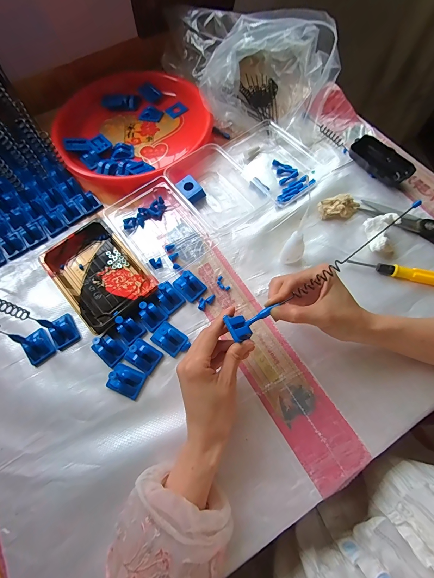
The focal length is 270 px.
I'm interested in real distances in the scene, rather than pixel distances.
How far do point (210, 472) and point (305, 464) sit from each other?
0.390ft

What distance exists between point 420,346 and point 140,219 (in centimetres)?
44.0

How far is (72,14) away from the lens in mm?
556

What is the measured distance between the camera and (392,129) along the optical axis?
4.571 feet

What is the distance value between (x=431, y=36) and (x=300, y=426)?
4.958ft

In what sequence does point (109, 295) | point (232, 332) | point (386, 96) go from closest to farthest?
point (232, 332) → point (109, 295) → point (386, 96)

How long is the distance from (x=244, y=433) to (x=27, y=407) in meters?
0.28

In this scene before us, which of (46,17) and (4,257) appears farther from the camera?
(46,17)

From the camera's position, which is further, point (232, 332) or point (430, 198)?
point (430, 198)

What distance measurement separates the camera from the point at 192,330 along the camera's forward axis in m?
0.39

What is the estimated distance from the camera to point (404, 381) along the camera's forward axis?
0.34 metres

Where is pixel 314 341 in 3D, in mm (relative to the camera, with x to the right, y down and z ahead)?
(133, 72, 373)

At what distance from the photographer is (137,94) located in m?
0.60

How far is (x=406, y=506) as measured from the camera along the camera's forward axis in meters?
0.30

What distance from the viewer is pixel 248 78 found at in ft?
2.01

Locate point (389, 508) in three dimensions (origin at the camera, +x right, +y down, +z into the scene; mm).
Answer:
(200, 254, 318)

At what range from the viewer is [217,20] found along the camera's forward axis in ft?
1.63

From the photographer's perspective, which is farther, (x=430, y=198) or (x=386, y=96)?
(x=386, y=96)

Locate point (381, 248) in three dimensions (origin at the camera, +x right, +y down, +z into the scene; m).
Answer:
(0.243, -0.060, 0.405)

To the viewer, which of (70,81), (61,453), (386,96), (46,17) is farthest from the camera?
(386,96)

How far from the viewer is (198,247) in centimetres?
44.3

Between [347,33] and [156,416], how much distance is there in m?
1.52

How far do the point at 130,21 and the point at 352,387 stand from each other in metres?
0.80
